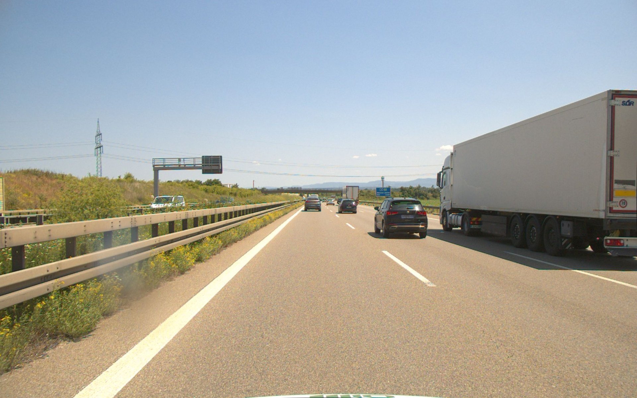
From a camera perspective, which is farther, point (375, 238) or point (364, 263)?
point (375, 238)

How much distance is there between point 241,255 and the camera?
48.2ft

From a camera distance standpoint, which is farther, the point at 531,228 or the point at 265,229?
the point at 265,229

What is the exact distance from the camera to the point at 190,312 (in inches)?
289

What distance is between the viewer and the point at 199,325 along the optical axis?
21.7 ft

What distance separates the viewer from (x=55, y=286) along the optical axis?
6041mm

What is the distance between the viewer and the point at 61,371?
4749mm

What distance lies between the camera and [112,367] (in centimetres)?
492

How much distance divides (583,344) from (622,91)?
8.10m

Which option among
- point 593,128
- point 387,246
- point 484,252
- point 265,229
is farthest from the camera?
point 265,229

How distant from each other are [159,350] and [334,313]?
2706 millimetres

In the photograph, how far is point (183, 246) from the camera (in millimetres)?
11904

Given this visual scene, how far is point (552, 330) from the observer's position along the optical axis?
653 cm

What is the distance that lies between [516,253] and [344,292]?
9.14 metres

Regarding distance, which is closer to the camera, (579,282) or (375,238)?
(579,282)

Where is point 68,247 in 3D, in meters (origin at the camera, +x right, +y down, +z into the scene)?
(-3.88, 0.75, 8.15)

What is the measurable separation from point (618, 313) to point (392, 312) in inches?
127

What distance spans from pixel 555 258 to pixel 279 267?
25.8ft

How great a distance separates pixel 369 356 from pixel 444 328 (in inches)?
62.0

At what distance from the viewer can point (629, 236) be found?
13205mm

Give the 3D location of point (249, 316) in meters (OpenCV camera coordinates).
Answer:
(-1.00, 1.54, 7.21)

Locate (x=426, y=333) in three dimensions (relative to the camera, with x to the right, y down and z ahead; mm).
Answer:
(1207, 1547, 6303)

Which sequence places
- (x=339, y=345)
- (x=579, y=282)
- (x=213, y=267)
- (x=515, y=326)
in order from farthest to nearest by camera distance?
(x=213, y=267) > (x=579, y=282) > (x=515, y=326) > (x=339, y=345)
